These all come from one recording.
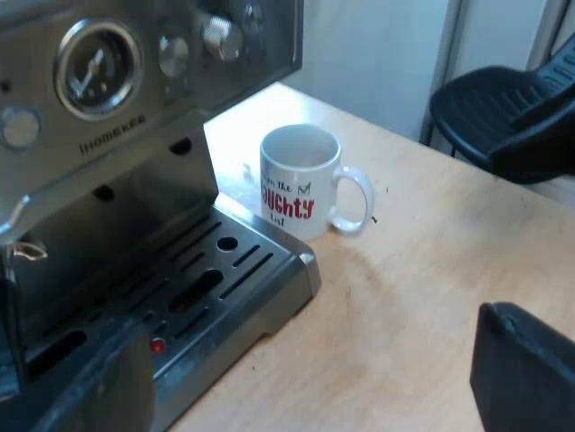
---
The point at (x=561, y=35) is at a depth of 113.6 cm.
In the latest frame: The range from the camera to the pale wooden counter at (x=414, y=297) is 52.2 cm.
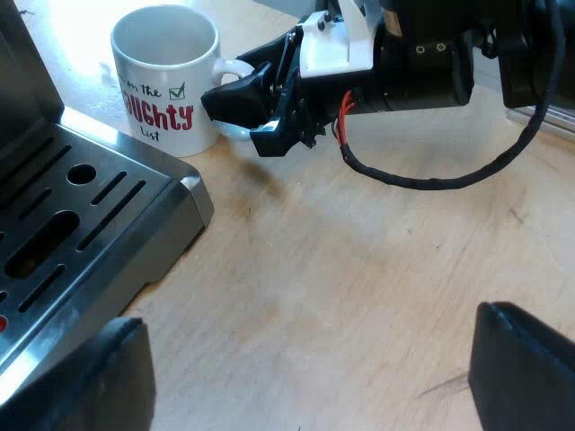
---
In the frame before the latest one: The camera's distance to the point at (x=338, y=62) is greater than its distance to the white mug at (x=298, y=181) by 99.3 cm.
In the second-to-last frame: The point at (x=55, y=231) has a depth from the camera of 40.2 cm.
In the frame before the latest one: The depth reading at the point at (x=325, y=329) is 49.1 cm.
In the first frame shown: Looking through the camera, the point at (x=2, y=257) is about 28.0 cm away.
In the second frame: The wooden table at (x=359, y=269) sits 41.2 cm from the camera.
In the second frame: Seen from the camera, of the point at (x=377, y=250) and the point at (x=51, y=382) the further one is the point at (x=377, y=250).
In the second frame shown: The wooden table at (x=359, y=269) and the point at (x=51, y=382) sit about 33.6 cm from each other.
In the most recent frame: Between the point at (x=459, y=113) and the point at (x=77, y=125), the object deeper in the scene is the point at (x=459, y=113).
